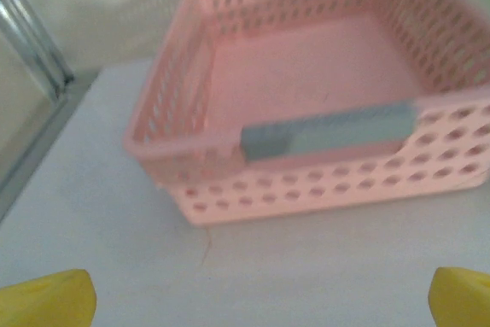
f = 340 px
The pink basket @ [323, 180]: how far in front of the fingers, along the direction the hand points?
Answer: Around 97 mm
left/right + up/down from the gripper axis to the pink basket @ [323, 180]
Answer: Right 36 mm, down 20 mm
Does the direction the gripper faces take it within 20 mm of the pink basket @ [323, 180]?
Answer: No
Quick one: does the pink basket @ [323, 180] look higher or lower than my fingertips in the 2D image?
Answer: Higher
